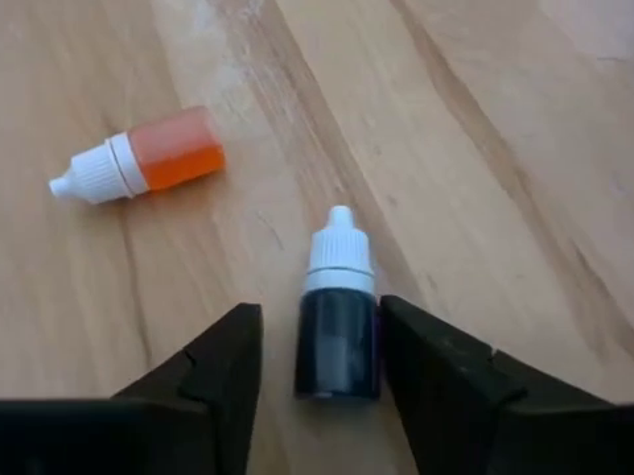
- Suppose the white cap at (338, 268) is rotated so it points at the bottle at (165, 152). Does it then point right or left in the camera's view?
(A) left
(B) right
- (A)
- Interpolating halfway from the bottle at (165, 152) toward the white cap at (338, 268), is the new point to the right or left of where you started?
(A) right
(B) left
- (A)
